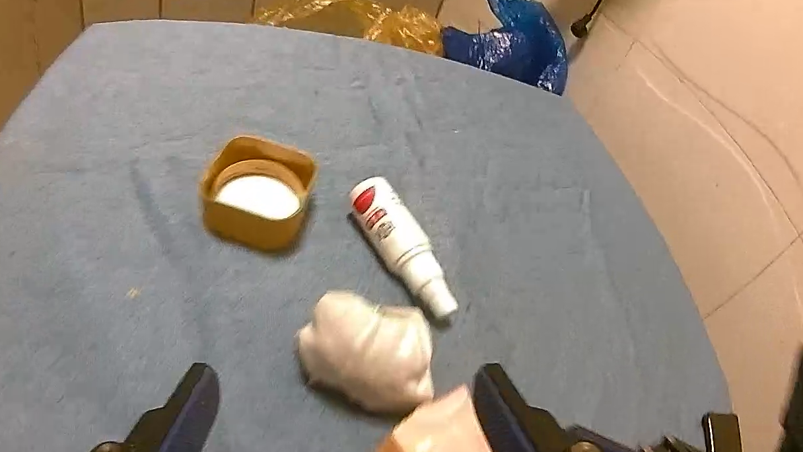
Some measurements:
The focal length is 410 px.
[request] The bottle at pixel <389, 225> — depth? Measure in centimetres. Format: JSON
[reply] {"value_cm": 24.2}
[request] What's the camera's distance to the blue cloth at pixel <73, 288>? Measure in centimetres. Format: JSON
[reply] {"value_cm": 19.3}
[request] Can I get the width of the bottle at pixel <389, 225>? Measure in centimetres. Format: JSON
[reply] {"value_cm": 3.1}
